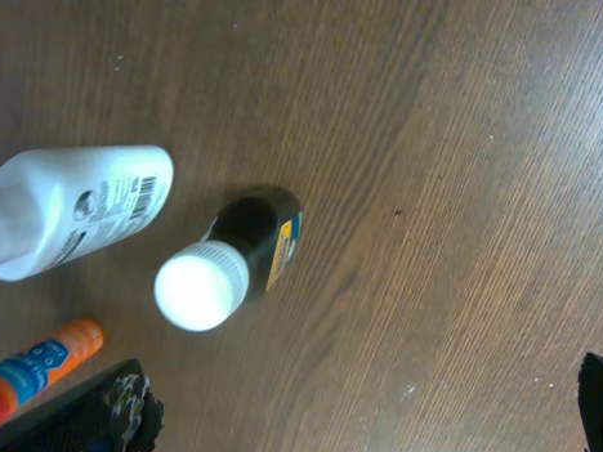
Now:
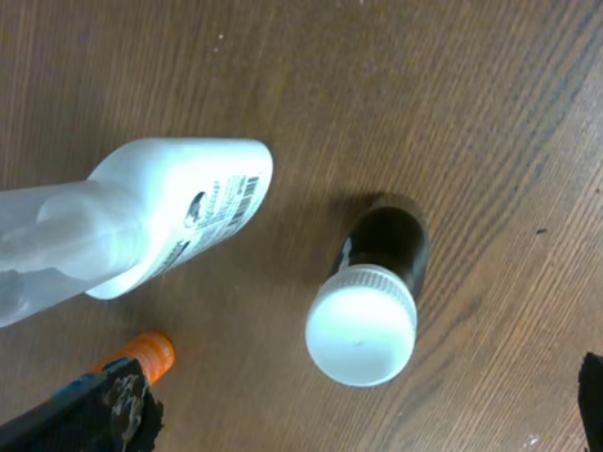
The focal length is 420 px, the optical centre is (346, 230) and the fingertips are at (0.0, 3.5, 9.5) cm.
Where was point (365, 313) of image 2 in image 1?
[188, 279]
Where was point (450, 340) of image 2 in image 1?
[335, 308]
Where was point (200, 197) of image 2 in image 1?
[87, 195]
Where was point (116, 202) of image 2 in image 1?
[9, 202]
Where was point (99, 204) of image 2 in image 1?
out of view
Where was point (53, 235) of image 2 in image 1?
out of view
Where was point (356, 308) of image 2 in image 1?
[182, 275]
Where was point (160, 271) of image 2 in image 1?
[62, 257]
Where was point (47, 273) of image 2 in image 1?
out of view
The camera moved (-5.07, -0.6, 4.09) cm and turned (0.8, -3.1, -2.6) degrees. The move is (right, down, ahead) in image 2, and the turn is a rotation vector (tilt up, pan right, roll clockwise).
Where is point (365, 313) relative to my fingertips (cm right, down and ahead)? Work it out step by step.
Same point in image 1: (188, 279)
Lens distortion: small
With the camera's turn undone = (188, 279) rotated by (-0.8, 3.1, 2.6) degrees = (211, 277)
Shift in x = 211 - 365 = -154 px
Pixels from centre = 211 - 346 = -135 px
Depth = (focal length * move right - pixels from centre * move ahead) / shift = (420 * (-5.07) - (-135) * 4.09) / (-154) = (-2129.4 - (-552.15)) / (-154) = -1577.25 / (-154) = 10.2 cm
Right of the camera = (x - centre x) * depth / focal length = (365 - 346) * 10.2 / 420 = 0.5 cm
Down from the camera = (y - centre y) * depth / focal length = (313 - 230) * 10.2 / 420 = 2.0 cm
Offset = (right, down, depth) - fingertips = (0.5, 2.0, 10.2) - (0.0, 3.5, 9.5) = (0.5, -1.5, 0.7) cm
Between the fingers? maybe
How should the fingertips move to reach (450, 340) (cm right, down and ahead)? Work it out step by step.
Same point in image 1: (335, 308)
Lens distortion: small
With the camera's turn undone = (335, 308) rotated by (-0.8, 3.1, 2.6) degrees = (354, 314)
Shift in x = 354 - 450 = -96 px
Pixels from centre = 354 - 346 = 8 px
Depth = (focal length * move right - pixels from centre * move ahead) / shift = (420 * (-5.07) - 8 * 4.09) / (-96) = (-2129.4 - 32.72) / (-96) = -2162.12 / (-96) = 22.5 cm
Right of the camera = (x - centre x) * depth / focal length = (450 - 346) * 22.5 / 420 = 5.6 cm
Down from the camera = (y - centre y) * depth / focal length = (340 - 230) * 22.5 / 420 = 5.9 cm
Offset = (right, down, depth) - fingertips = (5.6, 5.9, 22.5) - (0.0, 3.5, 9.5) = (5.6, 2.4, 13.0) cm
Between the fingers? no
